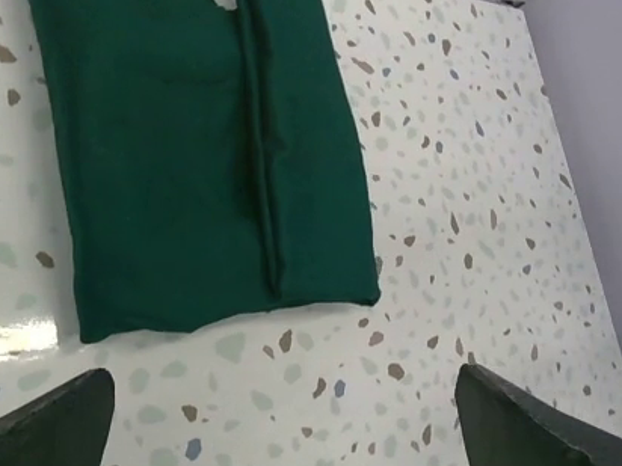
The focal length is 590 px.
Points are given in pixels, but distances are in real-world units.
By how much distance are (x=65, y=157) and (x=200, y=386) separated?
18.9 cm

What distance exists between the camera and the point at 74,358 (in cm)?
39.3

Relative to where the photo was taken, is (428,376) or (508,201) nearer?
(428,376)

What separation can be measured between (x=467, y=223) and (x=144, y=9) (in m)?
0.415

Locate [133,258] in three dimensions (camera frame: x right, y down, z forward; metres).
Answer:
(-0.115, 0.017, 0.381)

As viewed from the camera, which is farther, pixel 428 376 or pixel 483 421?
pixel 428 376

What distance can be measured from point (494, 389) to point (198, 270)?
1.011ft

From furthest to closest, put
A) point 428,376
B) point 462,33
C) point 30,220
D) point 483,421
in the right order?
point 462,33
point 428,376
point 30,220
point 483,421

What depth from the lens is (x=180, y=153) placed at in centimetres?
43.0

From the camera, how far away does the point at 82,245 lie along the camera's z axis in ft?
1.221

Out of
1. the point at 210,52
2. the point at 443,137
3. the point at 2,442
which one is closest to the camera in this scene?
the point at 2,442

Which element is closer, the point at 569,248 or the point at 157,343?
the point at 157,343

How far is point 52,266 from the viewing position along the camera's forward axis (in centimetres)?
40.1

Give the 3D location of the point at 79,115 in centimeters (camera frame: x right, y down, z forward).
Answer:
(-14.9, -7.5, 38.6)

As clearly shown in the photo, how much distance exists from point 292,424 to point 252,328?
86mm

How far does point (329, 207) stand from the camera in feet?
1.570

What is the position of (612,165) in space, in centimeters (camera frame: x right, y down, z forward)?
(42.9, -9.6, 83.7)

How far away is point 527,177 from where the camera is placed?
78.2 centimetres

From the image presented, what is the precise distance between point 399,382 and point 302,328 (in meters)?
0.120

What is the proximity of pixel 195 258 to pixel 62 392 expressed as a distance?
0.947 feet

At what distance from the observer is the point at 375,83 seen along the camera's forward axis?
64.9 centimetres

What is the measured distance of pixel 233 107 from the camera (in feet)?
1.538

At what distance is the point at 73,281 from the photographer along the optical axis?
1.229 ft
